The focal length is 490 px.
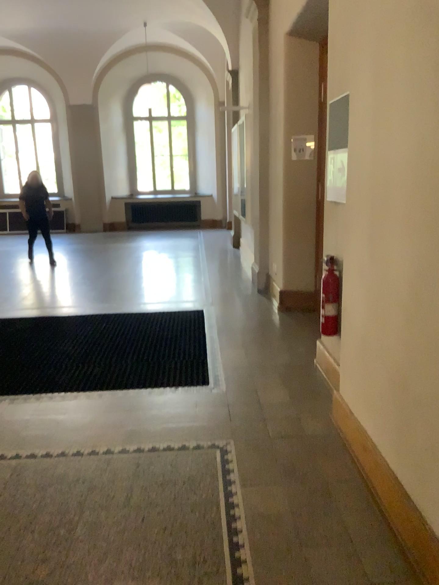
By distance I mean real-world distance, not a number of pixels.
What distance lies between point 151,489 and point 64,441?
675 millimetres

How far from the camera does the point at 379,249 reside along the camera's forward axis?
6.70 ft

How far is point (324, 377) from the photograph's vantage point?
130 inches

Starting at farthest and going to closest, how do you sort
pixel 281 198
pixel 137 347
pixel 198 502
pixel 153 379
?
pixel 281 198 > pixel 137 347 > pixel 153 379 > pixel 198 502

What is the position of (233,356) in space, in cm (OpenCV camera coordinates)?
(11, 54, 378)

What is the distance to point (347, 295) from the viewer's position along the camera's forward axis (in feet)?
8.66

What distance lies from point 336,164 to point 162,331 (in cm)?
219

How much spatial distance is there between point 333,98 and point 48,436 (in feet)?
8.50

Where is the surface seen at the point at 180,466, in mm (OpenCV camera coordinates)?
(-187, 889, 2412)

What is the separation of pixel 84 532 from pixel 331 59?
9.82ft

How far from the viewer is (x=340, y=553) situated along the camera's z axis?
72.0 inches

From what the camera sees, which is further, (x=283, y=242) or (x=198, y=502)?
(x=283, y=242)

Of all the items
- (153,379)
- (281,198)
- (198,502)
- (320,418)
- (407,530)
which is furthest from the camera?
(281,198)

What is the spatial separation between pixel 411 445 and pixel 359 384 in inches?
24.0

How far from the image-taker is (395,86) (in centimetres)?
180

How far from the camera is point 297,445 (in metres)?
2.56

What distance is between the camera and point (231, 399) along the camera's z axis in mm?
3088

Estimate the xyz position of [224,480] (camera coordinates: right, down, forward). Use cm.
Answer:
(3, 91, 230)

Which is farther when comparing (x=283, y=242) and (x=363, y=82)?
(x=283, y=242)

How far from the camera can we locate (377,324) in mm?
2105

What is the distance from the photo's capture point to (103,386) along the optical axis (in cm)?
332

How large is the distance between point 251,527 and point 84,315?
3.33m
